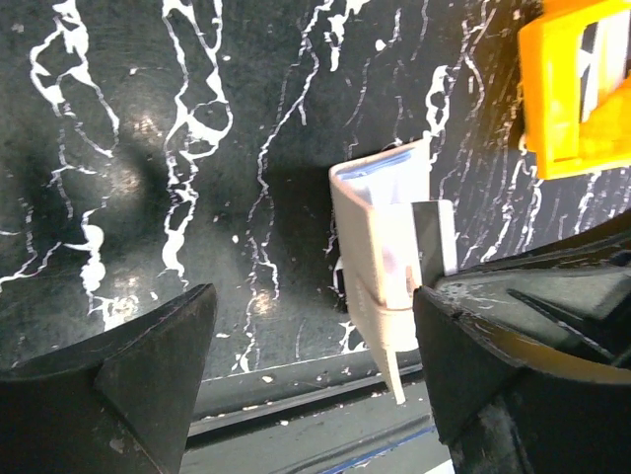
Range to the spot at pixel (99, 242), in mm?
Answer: 159 millimeters
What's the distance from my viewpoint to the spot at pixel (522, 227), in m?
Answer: 0.374 meters
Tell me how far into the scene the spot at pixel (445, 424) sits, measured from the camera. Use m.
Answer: 0.109 meters
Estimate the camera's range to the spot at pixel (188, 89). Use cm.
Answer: 16.2 centimeters
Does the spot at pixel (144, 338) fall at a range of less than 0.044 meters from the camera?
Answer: no
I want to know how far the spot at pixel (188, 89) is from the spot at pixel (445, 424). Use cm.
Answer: 15.7 centimeters
